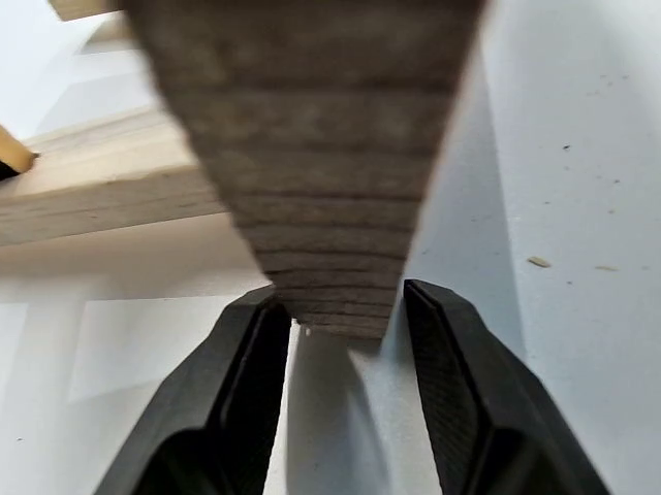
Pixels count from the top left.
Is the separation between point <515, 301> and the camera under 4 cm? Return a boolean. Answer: False
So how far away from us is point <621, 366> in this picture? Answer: 8.4 cm
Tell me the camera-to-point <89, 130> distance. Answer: 11.3 cm
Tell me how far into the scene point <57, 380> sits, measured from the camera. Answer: 10.7 cm
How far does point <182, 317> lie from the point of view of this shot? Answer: 10.8 cm
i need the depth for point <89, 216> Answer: 11.5 cm
